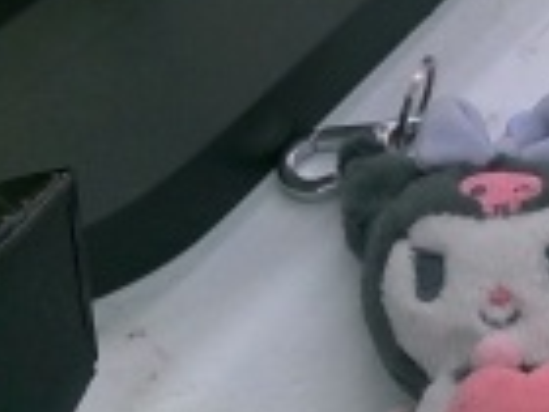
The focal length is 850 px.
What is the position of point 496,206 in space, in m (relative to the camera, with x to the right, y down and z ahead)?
(0.048, 0.000, 0.178)

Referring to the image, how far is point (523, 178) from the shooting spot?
185 millimetres

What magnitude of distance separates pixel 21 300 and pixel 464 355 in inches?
4.19

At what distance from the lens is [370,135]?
0.846 ft

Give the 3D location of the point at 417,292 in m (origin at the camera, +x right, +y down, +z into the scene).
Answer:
(0.030, 0.018, 0.176)

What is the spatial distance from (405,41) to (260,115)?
0.070 m

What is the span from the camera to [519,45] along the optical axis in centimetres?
27.5

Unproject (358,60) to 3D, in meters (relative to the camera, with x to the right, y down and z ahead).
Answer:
(0.028, -0.047, 0.271)

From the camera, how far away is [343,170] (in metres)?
0.228

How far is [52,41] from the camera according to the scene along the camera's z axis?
319 mm

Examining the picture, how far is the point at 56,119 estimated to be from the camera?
294 millimetres

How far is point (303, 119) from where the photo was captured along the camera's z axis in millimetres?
264

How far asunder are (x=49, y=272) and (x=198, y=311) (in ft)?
0.502

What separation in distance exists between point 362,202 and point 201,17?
0.414 ft

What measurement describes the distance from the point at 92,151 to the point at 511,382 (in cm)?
17.3

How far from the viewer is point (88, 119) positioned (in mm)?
292

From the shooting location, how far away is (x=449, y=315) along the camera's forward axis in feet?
0.561
